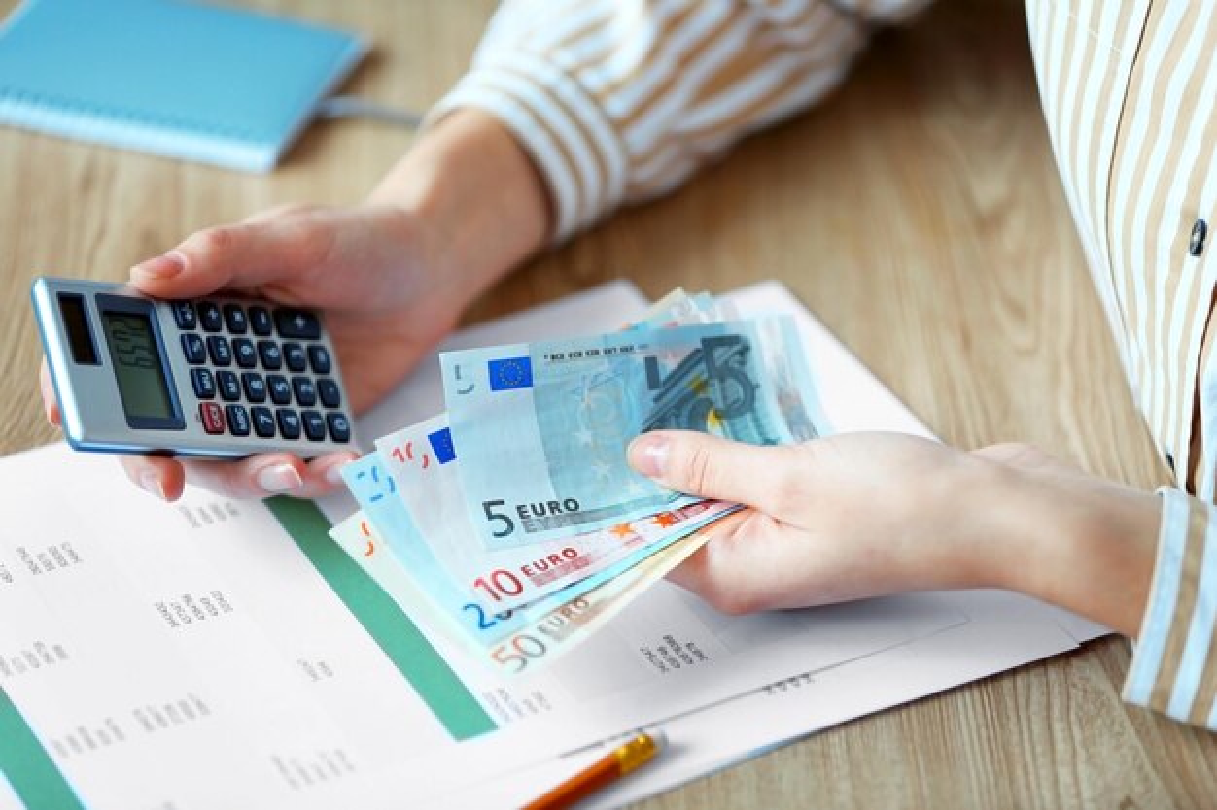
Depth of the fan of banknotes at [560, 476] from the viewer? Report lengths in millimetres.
732 mm
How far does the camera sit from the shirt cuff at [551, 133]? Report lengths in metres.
0.87 m
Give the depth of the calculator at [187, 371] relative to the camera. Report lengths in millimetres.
733 mm
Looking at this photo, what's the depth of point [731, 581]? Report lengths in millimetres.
701 mm
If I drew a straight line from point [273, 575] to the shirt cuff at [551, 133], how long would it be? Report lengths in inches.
9 in
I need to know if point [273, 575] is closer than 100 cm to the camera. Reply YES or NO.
YES
